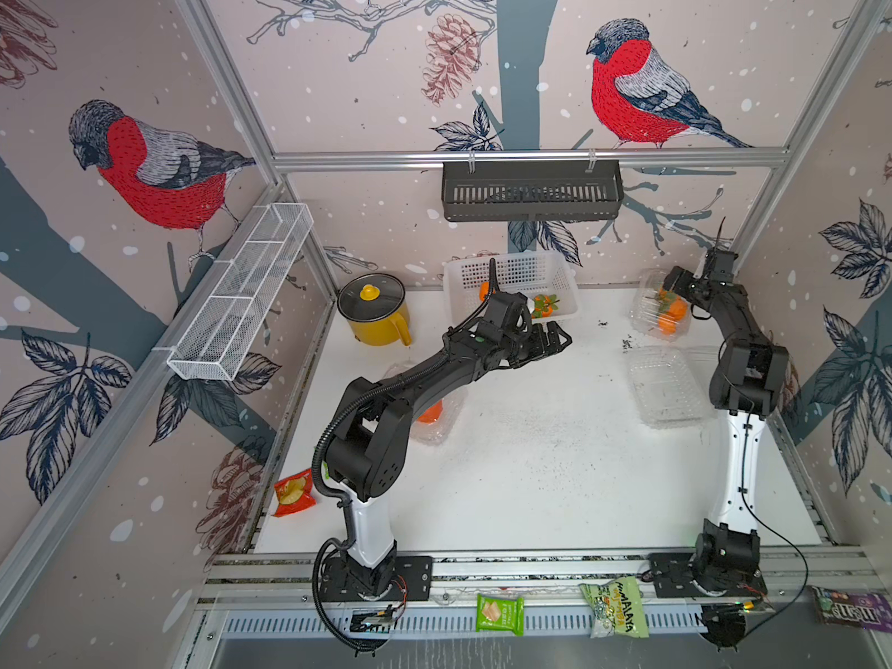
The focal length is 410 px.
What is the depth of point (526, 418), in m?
0.958
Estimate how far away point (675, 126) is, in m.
0.920
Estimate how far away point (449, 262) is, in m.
1.177
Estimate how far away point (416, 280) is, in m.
1.257
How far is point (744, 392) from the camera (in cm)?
69.6
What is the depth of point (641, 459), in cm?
89.9
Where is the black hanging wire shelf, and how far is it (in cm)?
(472, 190), 95.7 cm
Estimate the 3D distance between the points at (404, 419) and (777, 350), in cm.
61.4
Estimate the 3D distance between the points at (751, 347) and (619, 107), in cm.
57.8
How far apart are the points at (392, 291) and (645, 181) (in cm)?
70.7
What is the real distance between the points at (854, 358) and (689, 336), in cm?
34.6
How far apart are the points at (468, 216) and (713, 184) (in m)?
0.635
